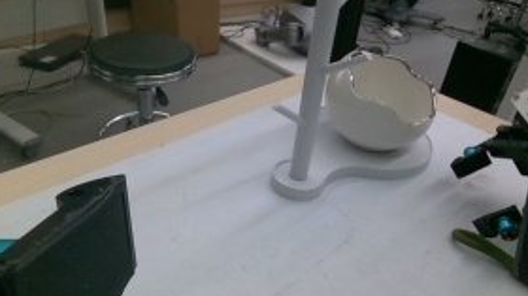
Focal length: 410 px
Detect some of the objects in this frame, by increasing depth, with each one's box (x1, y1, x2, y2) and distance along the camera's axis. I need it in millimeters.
- white ceramic bowl: [326, 55, 436, 151]; 539 mm
- black round stool: [89, 32, 196, 138]; 1156 mm

